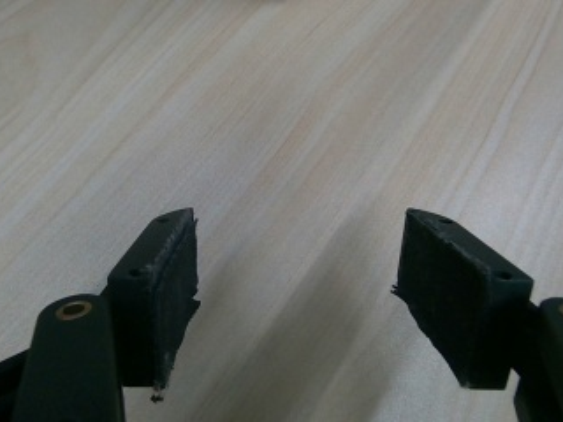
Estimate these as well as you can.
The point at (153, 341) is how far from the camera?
Around 6.7 cm
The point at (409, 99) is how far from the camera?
Around 15.1 cm
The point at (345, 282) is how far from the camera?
Around 12.6 cm
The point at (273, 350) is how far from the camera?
Around 11.7 cm
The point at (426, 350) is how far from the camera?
Around 12.1 cm
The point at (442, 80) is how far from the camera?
Around 15.6 cm
